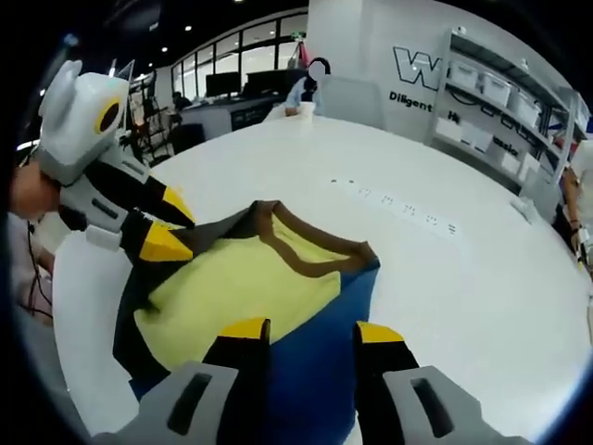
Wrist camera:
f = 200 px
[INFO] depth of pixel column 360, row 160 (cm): 43.0
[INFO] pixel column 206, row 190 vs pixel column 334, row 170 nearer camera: pixel column 206, row 190
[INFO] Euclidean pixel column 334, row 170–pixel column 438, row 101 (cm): 169.9
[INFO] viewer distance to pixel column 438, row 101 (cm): 115.4
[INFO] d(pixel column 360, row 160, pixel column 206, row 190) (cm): 34.1
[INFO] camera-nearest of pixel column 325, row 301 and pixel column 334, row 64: pixel column 325, row 301
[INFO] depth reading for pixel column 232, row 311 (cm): 15.2
